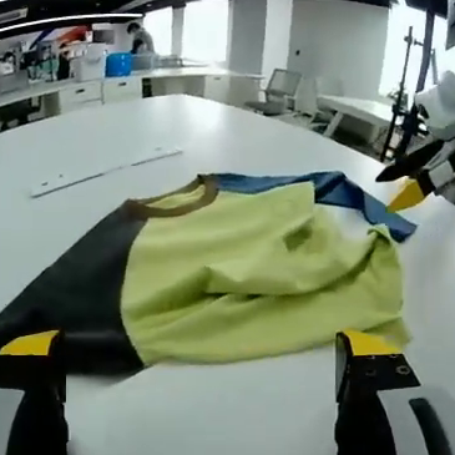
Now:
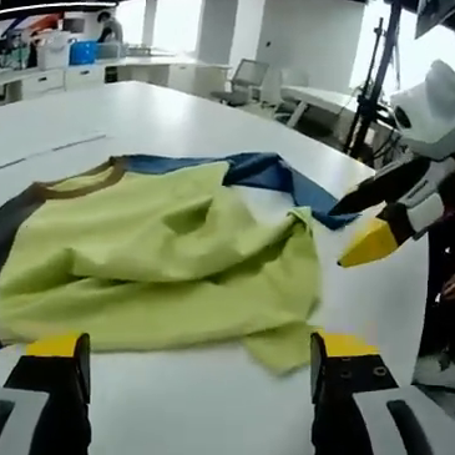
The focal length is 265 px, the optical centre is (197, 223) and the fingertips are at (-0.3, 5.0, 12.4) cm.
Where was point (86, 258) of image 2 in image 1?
[225, 276]
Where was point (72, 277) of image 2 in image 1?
[206, 294]
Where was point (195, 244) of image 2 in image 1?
[310, 260]
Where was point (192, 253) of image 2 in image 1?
[313, 268]
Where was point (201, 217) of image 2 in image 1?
[303, 234]
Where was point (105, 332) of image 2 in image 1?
[249, 341]
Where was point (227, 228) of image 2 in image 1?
[332, 245]
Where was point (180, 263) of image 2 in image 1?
[305, 277]
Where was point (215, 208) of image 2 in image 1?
[318, 227]
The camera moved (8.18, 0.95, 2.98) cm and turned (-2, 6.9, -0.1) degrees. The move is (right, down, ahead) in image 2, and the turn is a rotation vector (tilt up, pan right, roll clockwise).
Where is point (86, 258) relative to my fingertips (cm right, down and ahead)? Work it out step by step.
Match in image 1: (225, 276)
Lens distortion: too large to triangulate
Depth by eye ≈ 18.5 cm
Right of the camera ≈ -8.3 cm
Down from the camera ≈ 2.7 cm
Offset = (right, down, depth) − fingertips = (-8.3, 2.7, 18.5) − (-0.3, 5.0, 12.4) = (-8.0, -2.3, 6.1) cm
Between the fingers? no
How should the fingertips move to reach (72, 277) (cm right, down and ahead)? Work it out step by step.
Match in image 1: (206, 294)
Lens distortion: too large to triangulate
Depth by eye ≈ 18.9 cm
Right of the camera ≈ -9.8 cm
Down from the camera ≈ 4.3 cm
Offset = (right, down, depth) − fingertips = (-9.8, 4.3, 18.9) − (-0.3, 5.0, 12.4) = (-9.5, -0.7, 6.5) cm
Between the fingers? no
